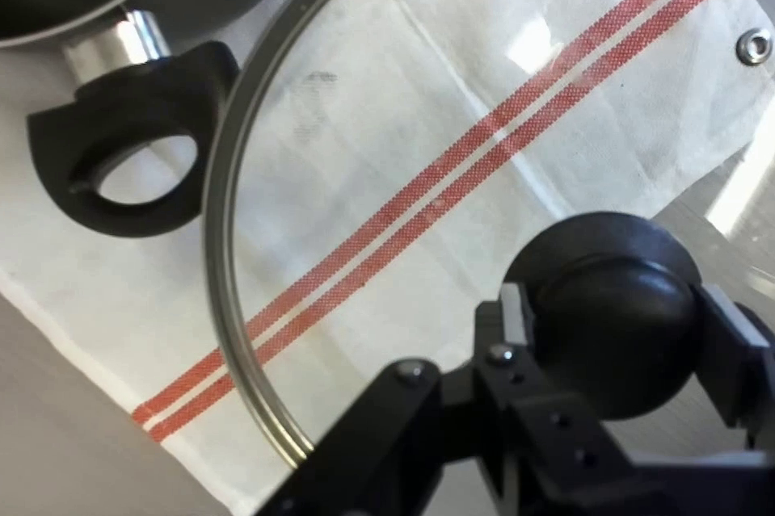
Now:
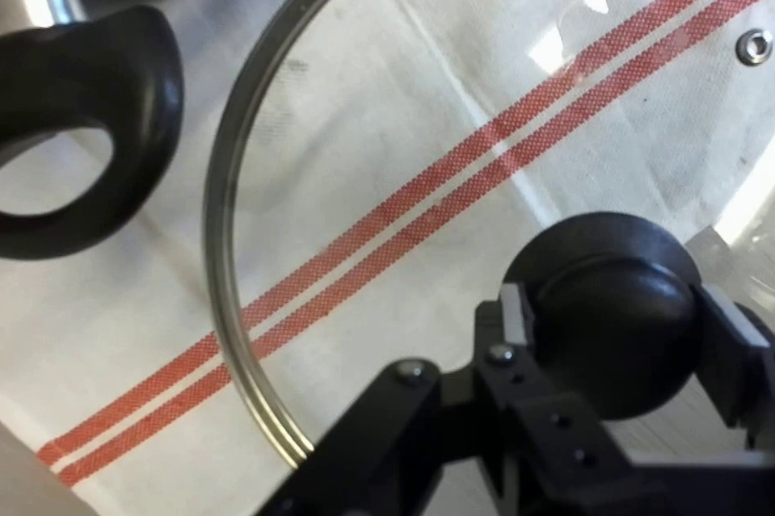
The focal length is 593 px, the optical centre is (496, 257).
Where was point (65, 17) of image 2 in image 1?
[155, 54]
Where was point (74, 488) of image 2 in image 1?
[162, 443]
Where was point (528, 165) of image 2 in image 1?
[525, 148]
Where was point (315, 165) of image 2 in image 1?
[347, 159]
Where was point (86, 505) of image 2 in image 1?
[172, 458]
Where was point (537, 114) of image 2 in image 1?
[530, 103]
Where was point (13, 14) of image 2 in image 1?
[117, 55]
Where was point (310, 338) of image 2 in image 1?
[351, 306]
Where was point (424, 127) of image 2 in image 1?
[435, 121]
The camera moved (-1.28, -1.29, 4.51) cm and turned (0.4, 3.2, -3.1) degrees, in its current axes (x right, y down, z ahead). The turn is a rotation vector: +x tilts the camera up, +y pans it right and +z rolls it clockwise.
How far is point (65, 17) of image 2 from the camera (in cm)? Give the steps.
In image 1: (155, 54)
Lens distortion: small
Corrected for the turn = (155, 54) rotated by (-0.4, -3.2, 3.1) degrees = (122, 32)
Shift in x = 122 − 65 = 57 px
Pixels from centre = 122 − 496 = -374 px
Depth = (focal length × move right − pixels from centre × move ahead) ÷ shift = (593 × (-1.28) − (-374) × 4.51) ÷ 57 = (-759.04 − (-1686.74)) ÷ 57 = 927.7 ÷ 57 = 16.3 cm
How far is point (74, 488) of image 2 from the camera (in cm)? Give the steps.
In image 1: (162, 443)
Lens distortion: small
Corrected for the turn = (162, 443) rotated by (-0.4, -3.2, 3.1) degrees = (106, 434)
Shift in y = 434 − 488 = -54 px
Pixels from centre = 434 − 257 = 177 px
Depth = (focal length × move down − pixels from centre × move ahead) ÷ shift = (593 × (-1.29) − 177 × 4.51) ÷ (-54) = (-764.97 − 798.27) ÷ (-54) = -1563.24 ÷ (-54) = 28.9 cm
